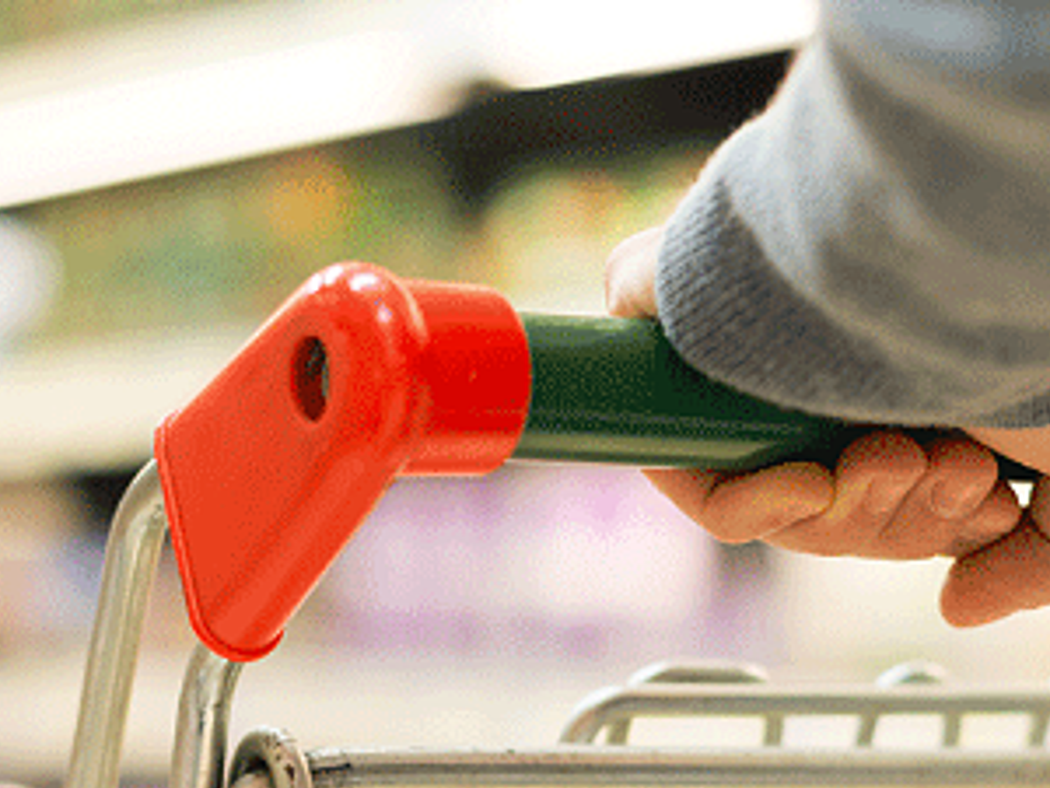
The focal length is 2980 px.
[INFO] camera depth of the shopping cart handle: 61.0 cm
[INFO] camera depth of the red handle grip located at (330, 436): 58.9 cm
[INFO] camera depth of point (488, 775): 64.8 cm
[INFO] camera depth of point (820, 481): 63.9 cm
[INFO] camera depth of point (712, 327): 59.8 cm
[INFO] camera depth of point (222, 439): 61.6 cm
